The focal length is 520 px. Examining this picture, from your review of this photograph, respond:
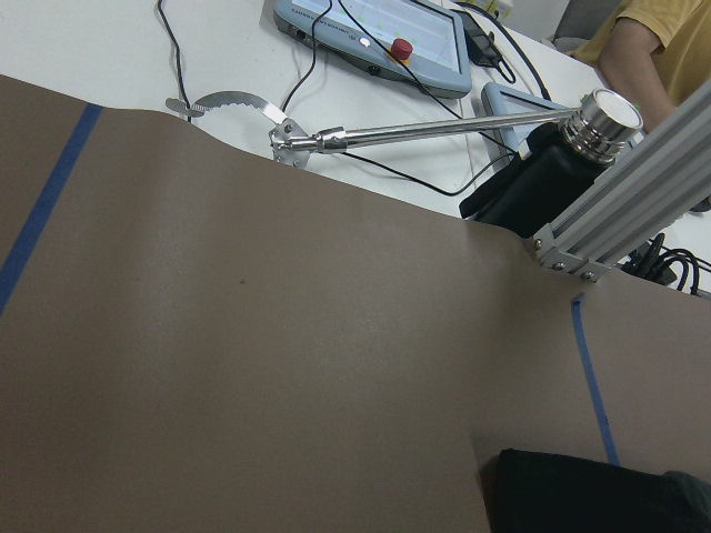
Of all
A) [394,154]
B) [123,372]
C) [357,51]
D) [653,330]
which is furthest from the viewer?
[357,51]

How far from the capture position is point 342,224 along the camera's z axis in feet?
1.274

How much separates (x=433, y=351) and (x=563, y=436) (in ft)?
0.359

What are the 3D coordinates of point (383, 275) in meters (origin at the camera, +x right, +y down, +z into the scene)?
(0.020, 0.005, 0.376)

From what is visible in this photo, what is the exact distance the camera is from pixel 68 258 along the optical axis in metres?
0.289

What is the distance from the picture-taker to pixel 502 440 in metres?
0.338

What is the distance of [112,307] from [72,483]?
9.2 cm

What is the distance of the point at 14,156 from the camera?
311mm

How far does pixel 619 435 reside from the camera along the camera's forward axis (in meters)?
0.381

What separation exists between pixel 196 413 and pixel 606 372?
318 mm

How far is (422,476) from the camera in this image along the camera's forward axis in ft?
0.991

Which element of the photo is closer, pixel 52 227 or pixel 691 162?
pixel 52 227

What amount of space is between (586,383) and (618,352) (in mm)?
59

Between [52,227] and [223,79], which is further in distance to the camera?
[223,79]

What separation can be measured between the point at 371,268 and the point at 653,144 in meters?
0.218

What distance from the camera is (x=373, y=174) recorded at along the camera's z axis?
1.979ft

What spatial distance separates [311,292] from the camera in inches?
13.50

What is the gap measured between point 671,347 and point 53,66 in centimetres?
64.6

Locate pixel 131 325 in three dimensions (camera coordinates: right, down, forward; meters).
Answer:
(-0.123, 0.031, 0.282)

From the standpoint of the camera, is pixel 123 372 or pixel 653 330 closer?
pixel 123 372

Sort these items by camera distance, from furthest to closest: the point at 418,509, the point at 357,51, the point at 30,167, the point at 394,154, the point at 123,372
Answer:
the point at 357,51 > the point at 394,154 > the point at 30,167 > the point at 418,509 > the point at 123,372

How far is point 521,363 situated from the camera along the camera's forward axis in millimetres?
383

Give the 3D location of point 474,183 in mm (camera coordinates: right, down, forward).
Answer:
(154, -111, 671)
